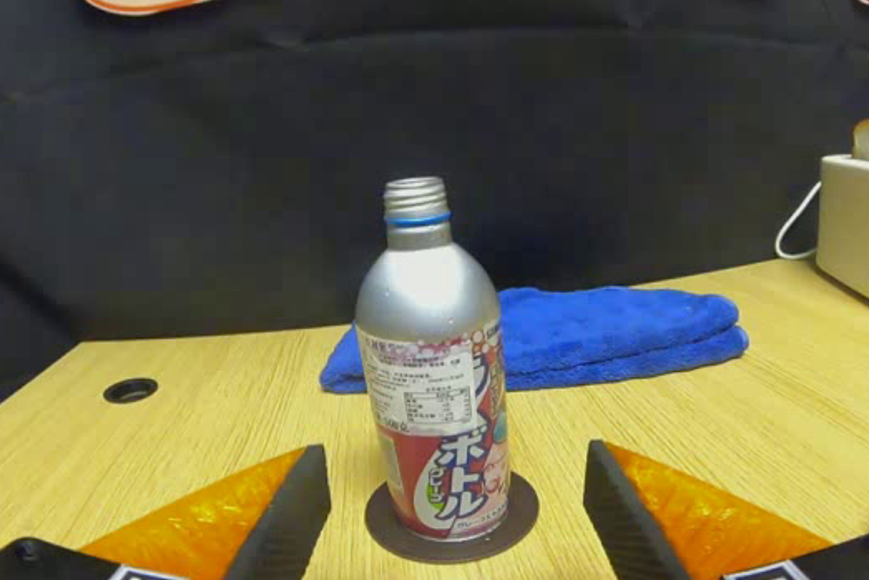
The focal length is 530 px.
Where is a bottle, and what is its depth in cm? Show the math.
Pixel: (432, 374)
Edge pixels: (361, 364), (502, 355)
Size in the image = sqrt((502 - 361)**2 + (364 - 355)**2) = 141 px
Physical size ~ 5.7 cm
Depth = focal length * physical size / size in the image = 530 * 5.7 / 141 = 21.4 cm
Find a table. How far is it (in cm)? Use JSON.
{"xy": [175, 409], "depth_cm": 38.3}
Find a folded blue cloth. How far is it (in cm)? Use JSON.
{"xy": [617, 331], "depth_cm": 40.1}
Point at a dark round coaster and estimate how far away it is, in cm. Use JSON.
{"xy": [381, 514], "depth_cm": 25.3}
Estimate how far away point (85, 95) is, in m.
0.420
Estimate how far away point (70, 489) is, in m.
0.257
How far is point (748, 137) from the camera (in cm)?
51.4
